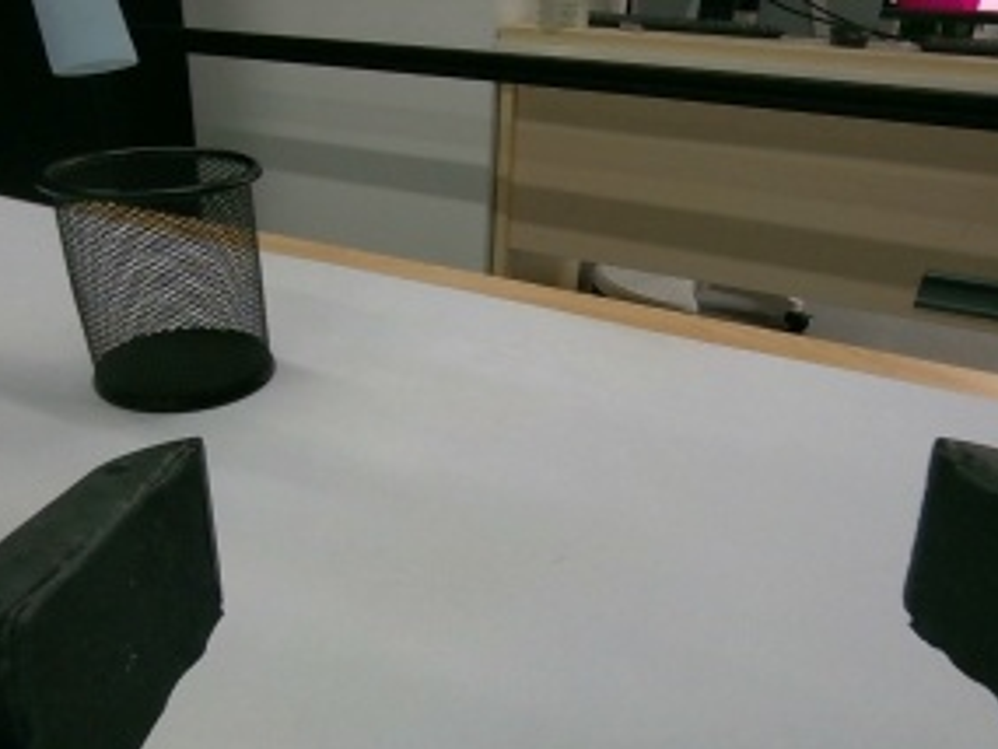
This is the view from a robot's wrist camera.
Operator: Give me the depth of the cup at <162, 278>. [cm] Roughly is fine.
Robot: about 31 centimeters
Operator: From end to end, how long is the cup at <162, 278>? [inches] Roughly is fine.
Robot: about 5 inches
